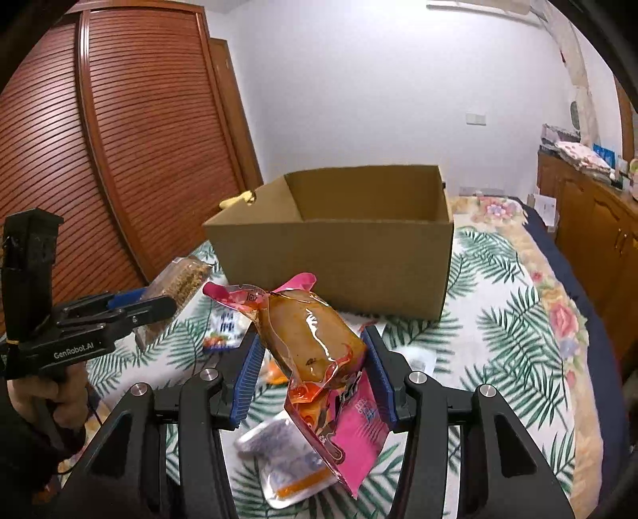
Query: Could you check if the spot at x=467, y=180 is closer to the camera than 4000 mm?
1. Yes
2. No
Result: 1
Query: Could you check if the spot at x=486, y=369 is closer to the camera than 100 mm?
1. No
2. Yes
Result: 1
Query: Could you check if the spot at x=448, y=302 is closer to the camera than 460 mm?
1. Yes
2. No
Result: 1
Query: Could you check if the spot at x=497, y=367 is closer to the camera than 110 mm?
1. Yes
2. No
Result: 2
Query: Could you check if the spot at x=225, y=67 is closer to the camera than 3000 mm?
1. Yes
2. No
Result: 1
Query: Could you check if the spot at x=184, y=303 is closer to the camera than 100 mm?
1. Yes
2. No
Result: 2
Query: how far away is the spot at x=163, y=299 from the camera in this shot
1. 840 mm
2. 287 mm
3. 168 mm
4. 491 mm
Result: 3
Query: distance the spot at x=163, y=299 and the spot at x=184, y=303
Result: 21 mm
